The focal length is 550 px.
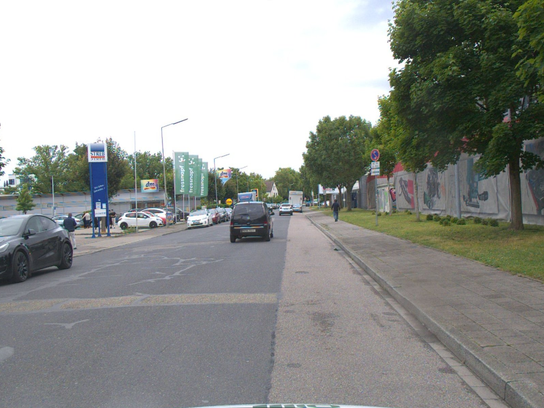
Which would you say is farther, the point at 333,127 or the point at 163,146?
the point at 333,127

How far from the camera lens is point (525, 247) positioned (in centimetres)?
1290

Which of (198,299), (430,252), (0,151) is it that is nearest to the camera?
(198,299)

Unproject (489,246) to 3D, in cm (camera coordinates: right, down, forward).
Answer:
(545, 102, 1379)

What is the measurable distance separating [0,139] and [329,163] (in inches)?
1538

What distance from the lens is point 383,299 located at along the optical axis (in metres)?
9.03

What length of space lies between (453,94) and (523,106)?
2.96 m

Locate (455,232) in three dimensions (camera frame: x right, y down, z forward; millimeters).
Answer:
(6290, 932, 18913)

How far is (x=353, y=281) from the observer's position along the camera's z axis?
1117 centimetres

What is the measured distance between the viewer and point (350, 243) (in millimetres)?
18989

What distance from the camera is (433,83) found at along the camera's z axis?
1576 centimetres

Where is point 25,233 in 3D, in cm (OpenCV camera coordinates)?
(-616, 69, 1365)

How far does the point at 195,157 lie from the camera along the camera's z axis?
189 feet

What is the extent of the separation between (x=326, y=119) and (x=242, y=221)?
42232 mm

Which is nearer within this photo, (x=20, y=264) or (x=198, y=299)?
(x=198, y=299)

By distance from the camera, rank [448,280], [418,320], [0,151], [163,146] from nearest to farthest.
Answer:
[418,320]
[448,280]
[0,151]
[163,146]

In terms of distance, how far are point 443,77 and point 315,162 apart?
1779 inches

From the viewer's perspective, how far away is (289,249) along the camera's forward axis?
18445 millimetres

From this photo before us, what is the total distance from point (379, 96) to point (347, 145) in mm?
28977

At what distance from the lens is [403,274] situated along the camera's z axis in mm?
10683

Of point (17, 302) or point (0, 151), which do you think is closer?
point (17, 302)

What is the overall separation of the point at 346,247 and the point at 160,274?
301 inches

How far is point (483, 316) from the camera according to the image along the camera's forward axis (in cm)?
673
